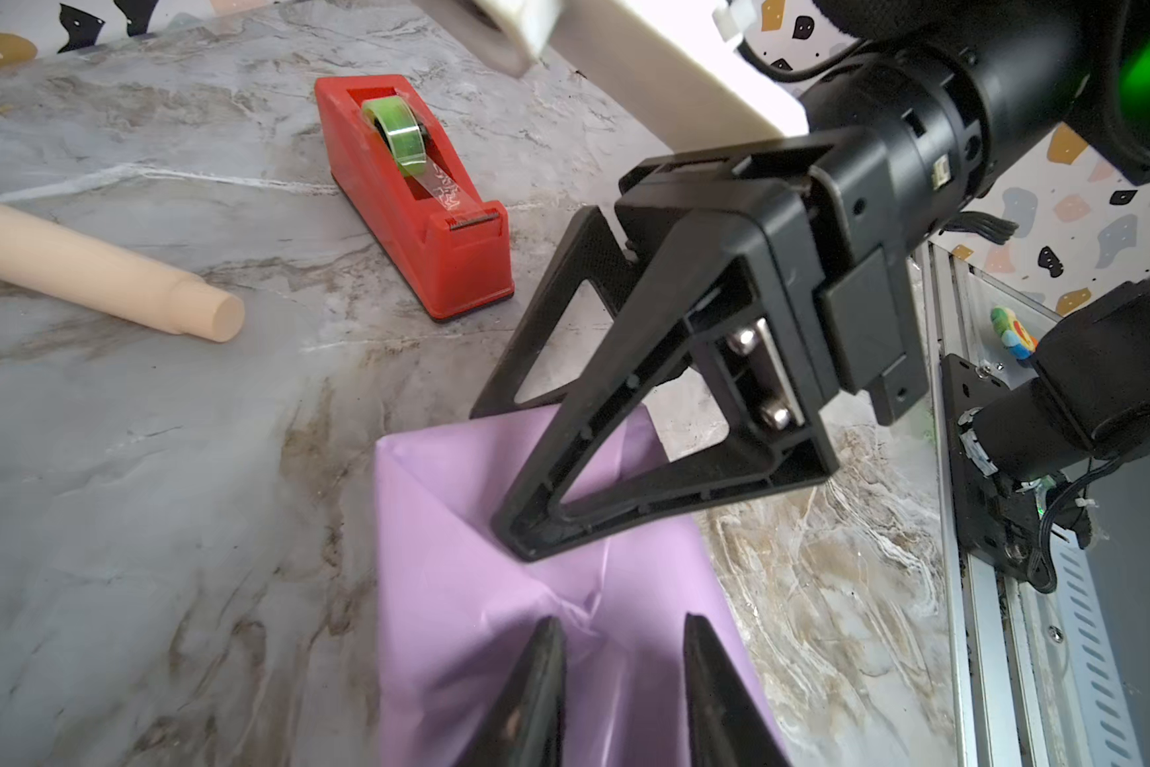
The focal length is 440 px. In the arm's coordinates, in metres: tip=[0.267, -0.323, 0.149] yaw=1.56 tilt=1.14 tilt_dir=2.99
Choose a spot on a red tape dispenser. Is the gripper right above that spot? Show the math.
Red tape dispenser: pixel (443, 234)
Where the gripper would land: (617, 655)
Gap right in the picture ≈ -0.084 m
Gap up in the picture ≈ 0.201 m
Picture right, in the arm's axes = (cos(yaw), sin(yaw)) = (cos(1.56), sin(1.56)) = (0.011, 1.000)
Picture up, in the arm's axes = (-sin(yaw), cos(yaw)) = (-1.000, 0.011)
Move = gap right × picture right + gap up × picture up = -0.084 × (0.011, 1.000) + 0.201 × (-1.000, 0.011) = (-0.202, -0.082) m
Target = tip + move = (0.267, -0.323) + (-0.202, -0.082) = (0.065, -0.405) m
Distance to move = √((-0.202)² + (-0.082)²) = 0.218 m
Lined up (within 0.02 m)? 0.218 ≥ 0.02, so no
